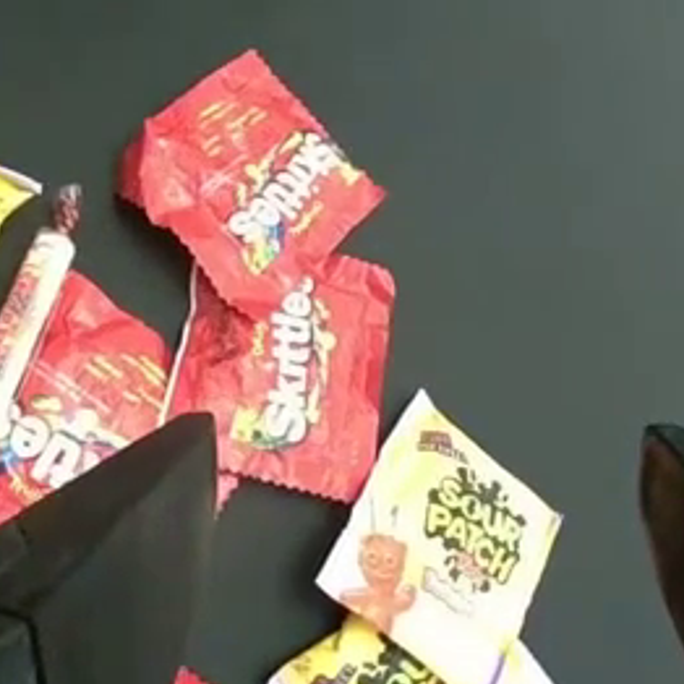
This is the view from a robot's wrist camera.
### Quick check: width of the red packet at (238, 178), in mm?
72 millimetres

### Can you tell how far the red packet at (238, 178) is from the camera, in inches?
I'd estimate 10.9 inches.

